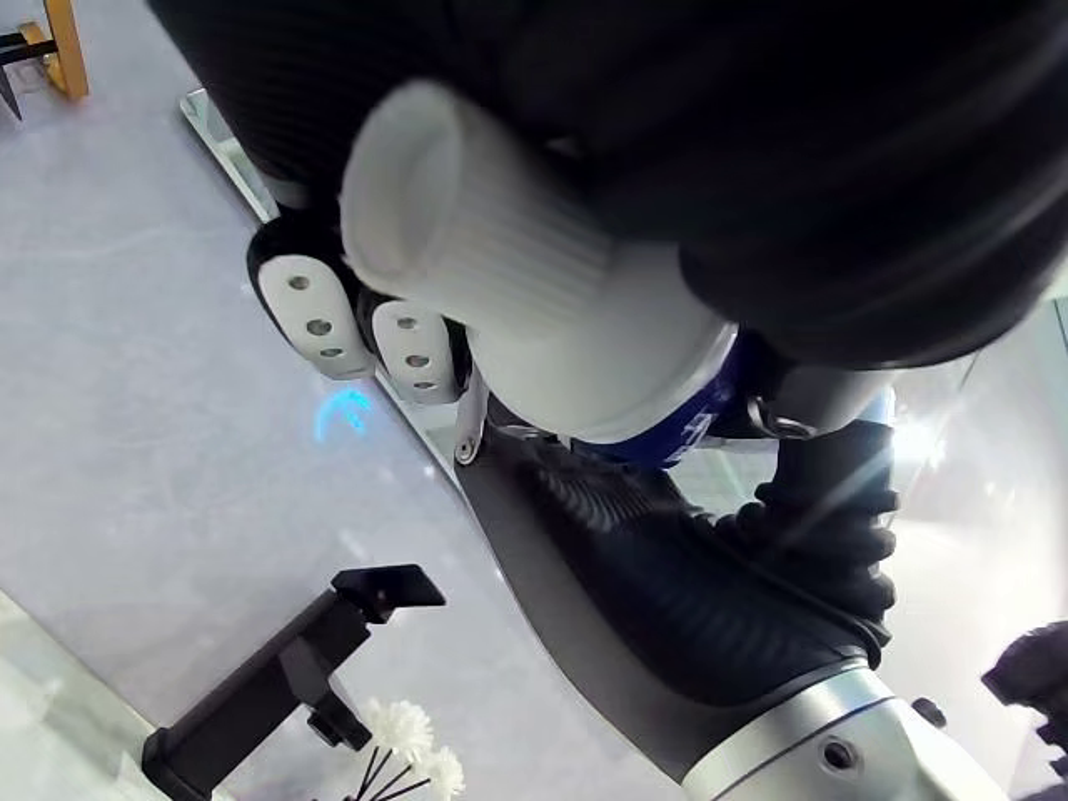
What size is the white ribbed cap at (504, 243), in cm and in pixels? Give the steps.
Real size ≈ 3.5 cm
Endpoints: (352, 154), (595, 297)
Size in pixels = √((595 − 352)² + (297 − 154)²) = 282 px
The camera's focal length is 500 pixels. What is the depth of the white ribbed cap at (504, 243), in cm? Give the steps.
Distance from the camera = focal length × real size / size in pixels = 500 × 3.5 / 282 = 6.2 cm
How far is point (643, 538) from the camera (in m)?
0.12
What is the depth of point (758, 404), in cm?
10.6
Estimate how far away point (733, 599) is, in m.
0.11
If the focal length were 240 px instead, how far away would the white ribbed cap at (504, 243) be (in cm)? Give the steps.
Distance from the camera = focal length × real size / size in pixels = 240 × 3.5 / 282 = 3.0 cm
